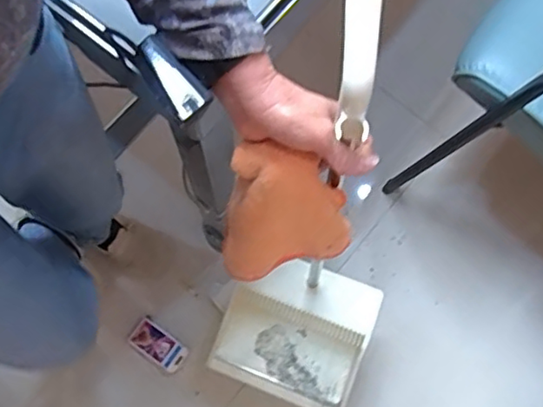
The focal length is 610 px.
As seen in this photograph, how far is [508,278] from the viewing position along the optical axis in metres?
1.356

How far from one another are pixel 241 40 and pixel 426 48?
1.453 metres

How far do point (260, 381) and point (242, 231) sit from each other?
0.589 metres

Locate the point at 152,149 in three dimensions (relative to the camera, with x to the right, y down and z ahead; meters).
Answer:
(-0.266, -0.120, 1.362)

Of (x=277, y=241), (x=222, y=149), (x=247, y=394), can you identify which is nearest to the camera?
(x=277, y=241)

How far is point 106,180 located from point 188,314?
1.756 ft

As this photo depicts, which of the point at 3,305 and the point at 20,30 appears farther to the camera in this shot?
the point at 3,305

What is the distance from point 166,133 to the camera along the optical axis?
1360mm

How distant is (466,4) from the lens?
1.692 m

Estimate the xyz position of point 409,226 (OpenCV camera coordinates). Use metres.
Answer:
(0.311, 0.053, 1.382)

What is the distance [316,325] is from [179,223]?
0.418m

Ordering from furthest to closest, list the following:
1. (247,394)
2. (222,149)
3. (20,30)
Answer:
1. (247,394)
2. (222,149)
3. (20,30)

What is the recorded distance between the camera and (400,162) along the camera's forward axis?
58.28 inches

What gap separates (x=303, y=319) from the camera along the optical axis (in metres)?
1.099

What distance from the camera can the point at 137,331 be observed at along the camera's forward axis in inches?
50.93

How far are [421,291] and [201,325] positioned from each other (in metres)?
0.483

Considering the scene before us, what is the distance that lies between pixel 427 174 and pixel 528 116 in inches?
19.41

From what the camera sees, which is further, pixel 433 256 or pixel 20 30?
pixel 433 256

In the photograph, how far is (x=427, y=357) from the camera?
4.261 ft

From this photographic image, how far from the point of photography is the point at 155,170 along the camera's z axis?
1.363 m

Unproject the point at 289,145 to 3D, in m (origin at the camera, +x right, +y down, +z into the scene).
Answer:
(0.015, -0.048, 0.504)

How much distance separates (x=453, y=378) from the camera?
1.279m

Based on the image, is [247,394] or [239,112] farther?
[247,394]
